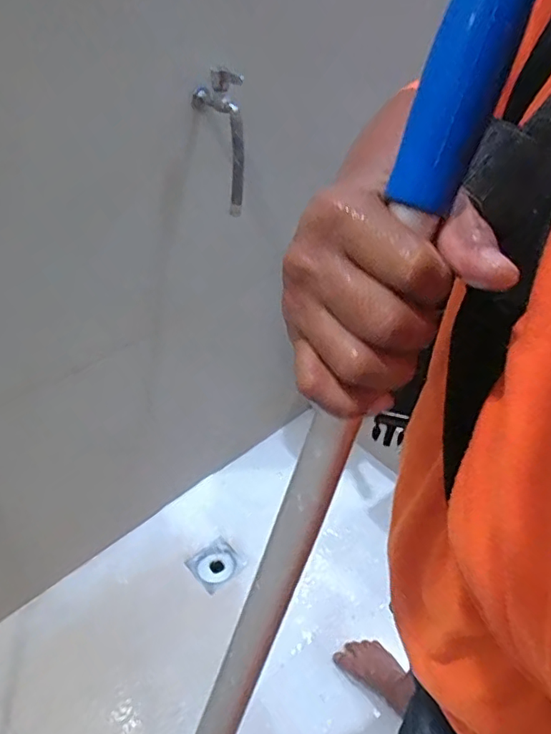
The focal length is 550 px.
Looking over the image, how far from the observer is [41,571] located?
1313mm

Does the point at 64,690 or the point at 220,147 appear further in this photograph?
the point at 64,690

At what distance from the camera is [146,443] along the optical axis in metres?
1.397

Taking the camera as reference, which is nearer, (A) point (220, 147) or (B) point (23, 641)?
(A) point (220, 147)

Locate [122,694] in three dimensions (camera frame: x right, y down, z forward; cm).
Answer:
(-32.6, 70.0, 117.0)

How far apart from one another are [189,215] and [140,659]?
3.201 feet

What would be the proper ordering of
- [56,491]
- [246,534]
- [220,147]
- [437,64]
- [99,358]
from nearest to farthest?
[437,64] → [220,147] → [99,358] → [56,491] → [246,534]

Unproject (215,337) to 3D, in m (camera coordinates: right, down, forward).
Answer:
(-0.153, -0.075, 1.384)

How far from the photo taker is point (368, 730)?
1.102 metres

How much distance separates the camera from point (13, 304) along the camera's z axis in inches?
39.58

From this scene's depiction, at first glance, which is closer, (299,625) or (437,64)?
(437,64)

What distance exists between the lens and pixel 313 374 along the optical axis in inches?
9.62

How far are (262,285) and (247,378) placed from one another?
26.4 centimetres

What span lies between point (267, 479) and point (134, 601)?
45.9 cm

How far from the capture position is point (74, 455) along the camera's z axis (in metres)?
1.271

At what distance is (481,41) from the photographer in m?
0.208

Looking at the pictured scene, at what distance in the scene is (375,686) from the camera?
45.20 inches

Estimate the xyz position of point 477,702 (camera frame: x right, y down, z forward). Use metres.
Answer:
(0.133, 0.221, 0.361)

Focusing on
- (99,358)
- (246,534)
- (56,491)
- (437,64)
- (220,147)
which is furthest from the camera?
(246,534)

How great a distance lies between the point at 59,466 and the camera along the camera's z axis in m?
1.251

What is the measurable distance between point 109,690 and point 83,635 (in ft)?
0.461

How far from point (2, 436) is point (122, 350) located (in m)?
0.296

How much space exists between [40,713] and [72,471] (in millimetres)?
496
